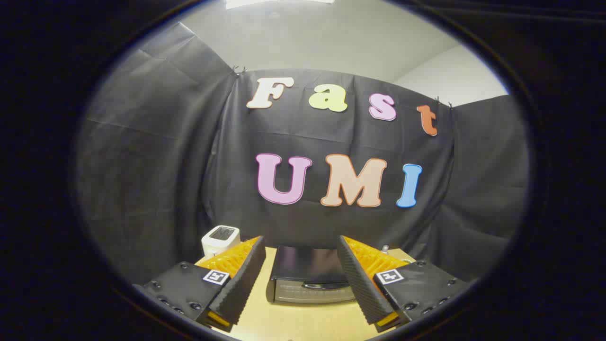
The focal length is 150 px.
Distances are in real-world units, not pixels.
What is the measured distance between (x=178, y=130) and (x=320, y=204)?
875mm

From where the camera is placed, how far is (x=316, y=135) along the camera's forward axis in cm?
81.4

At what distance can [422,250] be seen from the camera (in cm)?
82.9

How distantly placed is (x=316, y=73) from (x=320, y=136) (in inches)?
21.17

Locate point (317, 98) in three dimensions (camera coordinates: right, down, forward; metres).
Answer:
(0.068, -0.537, 0.816)

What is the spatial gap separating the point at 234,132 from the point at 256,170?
302 millimetres

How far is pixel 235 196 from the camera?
83.3 cm

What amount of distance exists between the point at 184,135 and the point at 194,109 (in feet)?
0.594

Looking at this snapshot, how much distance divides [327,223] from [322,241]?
0.134 metres

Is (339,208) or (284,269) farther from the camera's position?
(339,208)

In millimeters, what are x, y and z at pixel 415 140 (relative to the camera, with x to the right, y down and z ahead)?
(707, -264, 791)

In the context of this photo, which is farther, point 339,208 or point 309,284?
point 339,208

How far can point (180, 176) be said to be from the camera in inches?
23.73

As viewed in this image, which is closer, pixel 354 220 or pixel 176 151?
pixel 176 151

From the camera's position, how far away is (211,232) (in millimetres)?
555

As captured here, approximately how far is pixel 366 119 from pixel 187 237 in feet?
4.311

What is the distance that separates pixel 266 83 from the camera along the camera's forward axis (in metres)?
0.827

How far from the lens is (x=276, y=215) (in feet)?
2.705

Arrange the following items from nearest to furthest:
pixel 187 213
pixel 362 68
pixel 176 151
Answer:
1. pixel 176 151
2. pixel 187 213
3. pixel 362 68

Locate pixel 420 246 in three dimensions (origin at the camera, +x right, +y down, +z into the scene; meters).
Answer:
(0.890, 0.624, 0.839)

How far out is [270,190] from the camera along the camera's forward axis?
2.699 feet

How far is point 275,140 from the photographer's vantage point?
82.3cm

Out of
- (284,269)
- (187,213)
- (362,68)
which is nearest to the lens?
(284,269)
